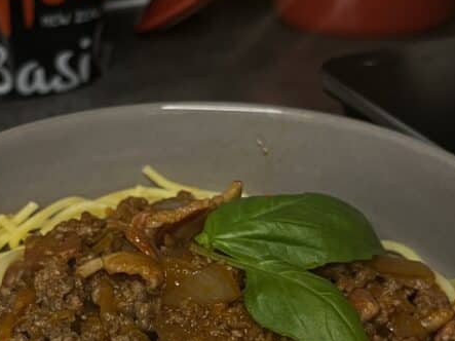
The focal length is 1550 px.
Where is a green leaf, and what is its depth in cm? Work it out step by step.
Location: (291, 230)
Endpoints: (204, 226), (375, 234)
Size in the image = √((375 − 204)² + (234 − 226)²) = 171 px
True size ≈ 4.6 cm
Depth = focal length × true size ÷ size in the image = 1550 × 4.6 ÷ 171 = 41.7 cm
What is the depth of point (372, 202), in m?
0.464
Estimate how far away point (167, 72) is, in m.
0.635
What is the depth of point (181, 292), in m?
0.416
